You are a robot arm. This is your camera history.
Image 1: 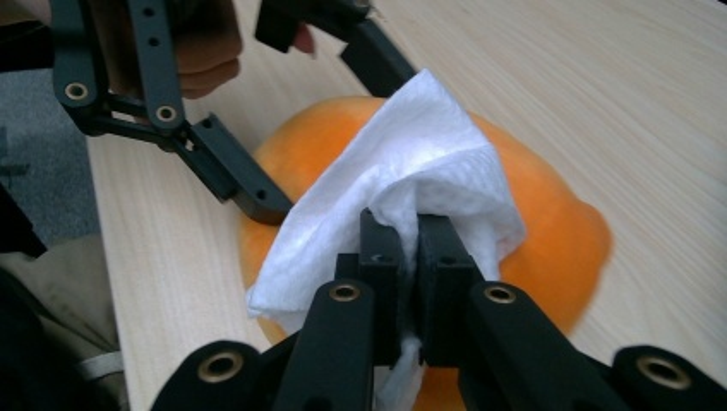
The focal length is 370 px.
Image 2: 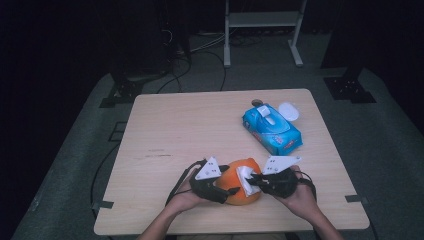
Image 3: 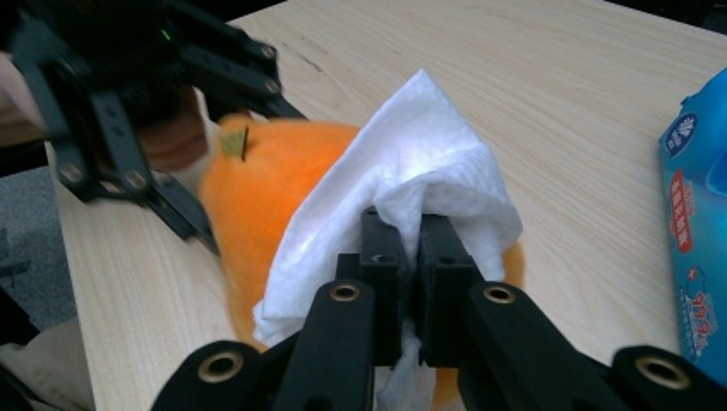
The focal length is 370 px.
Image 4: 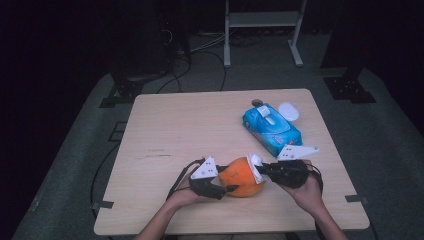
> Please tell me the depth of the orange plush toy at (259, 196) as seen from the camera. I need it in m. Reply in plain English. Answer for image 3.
0.113 meters, roughly.
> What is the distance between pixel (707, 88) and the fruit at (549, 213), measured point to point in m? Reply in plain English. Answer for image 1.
Estimated: 0.312 meters.
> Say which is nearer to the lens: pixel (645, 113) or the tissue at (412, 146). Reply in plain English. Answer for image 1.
That's the tissue at (412, 146).
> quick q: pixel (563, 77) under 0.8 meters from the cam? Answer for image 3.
yep
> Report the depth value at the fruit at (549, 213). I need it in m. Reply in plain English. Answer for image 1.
0.114 meters, roughly.
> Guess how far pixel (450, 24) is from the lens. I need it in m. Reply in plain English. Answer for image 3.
Maybe 0.435 meters.
